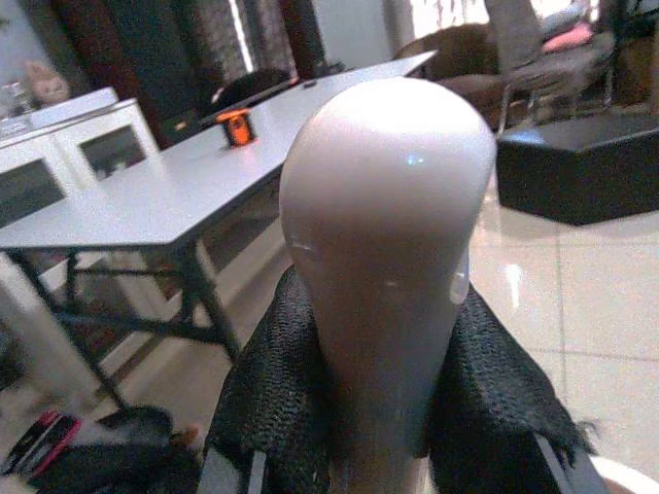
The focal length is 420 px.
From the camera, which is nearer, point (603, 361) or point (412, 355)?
point (412, 355)

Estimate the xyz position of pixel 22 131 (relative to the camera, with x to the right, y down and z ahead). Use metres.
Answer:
(-0.882, -0.332, 1.179)

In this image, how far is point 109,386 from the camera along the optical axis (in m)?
1.07

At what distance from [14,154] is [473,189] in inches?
56.80

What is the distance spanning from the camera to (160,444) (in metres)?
0.89

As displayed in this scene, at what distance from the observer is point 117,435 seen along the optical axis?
0.92 m

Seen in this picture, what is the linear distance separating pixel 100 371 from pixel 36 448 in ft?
0.96

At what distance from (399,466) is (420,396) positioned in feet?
0.06

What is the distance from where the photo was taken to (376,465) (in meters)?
0.07

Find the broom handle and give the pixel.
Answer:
(386, 237)

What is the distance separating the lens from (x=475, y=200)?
65 mm

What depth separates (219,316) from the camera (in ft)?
2.22

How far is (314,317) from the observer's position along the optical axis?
6.3 cm

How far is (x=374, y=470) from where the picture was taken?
0.231 feet

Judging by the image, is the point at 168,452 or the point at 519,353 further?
the point at 168,452

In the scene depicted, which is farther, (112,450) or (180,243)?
(112,450)

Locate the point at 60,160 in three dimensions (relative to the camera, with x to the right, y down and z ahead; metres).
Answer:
(-0.824, -0.266, 1.254)
